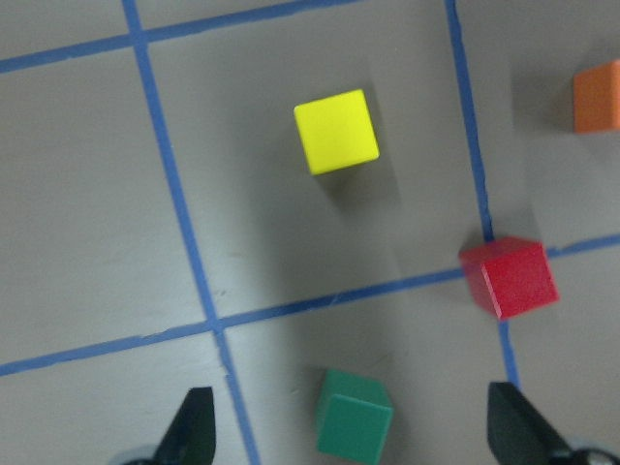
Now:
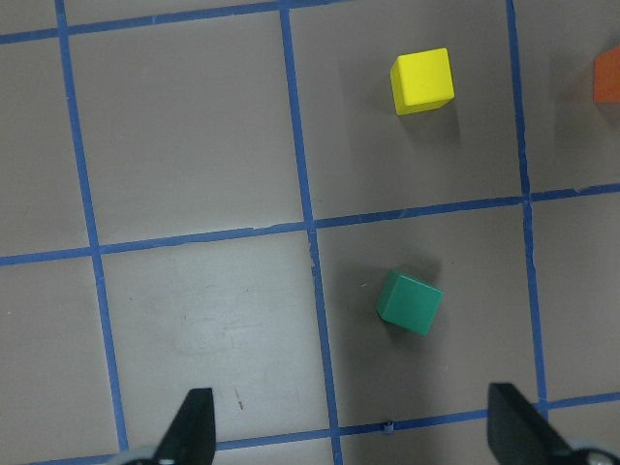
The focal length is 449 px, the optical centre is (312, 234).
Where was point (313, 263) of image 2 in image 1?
[226, 372]
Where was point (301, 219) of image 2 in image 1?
[203, 318]
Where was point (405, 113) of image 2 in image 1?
[324, 171]
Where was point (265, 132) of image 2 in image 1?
[142, 212]
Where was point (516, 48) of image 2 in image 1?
[467, 69]
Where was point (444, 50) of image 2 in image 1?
[358, 93]
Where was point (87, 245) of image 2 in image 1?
out of view
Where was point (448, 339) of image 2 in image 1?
[406, 448]
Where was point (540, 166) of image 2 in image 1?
[508, 222]
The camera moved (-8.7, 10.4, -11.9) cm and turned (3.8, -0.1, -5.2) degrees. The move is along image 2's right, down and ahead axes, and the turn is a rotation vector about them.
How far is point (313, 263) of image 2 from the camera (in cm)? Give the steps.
In image 1: (226, 372)
Lens distortion: small
Without the rotation = (226, 372) rotated by (-3.8, 0.1, 5.2) degrees = (211, 397)
Disparity in y = 397 - 263 = 134 px
Pixels from centre = 397 - 234 = 163 px
Depth = (focal length * move down - pixels from centre * move ahead) / disparity = (449 * 10.4 - 163 * (-11.9)) / 134 = (4669.6 - (-1939.7)) / 134 = 6609.3 / 134 = 49.3 cm
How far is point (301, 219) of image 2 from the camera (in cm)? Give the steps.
In image 1: (203, 318)
Lens distortion: small
Without the rotation = (203, 318) rotated by (-3.8, 0.1, 5.2) degrees = (194, 339)
Disparity in y = 339 - 219 = 120 px
Pixels from centre = 339 - 234 = 105 px
Depth = (focal length * move down - pixels from centre * move ahead) / disparity = (449 * 10.4 - 105 * (-11.9)) / 120 = (4669.6 - (-1249.5)) / 120 = 5919.1 / 120 = 49.3 cm
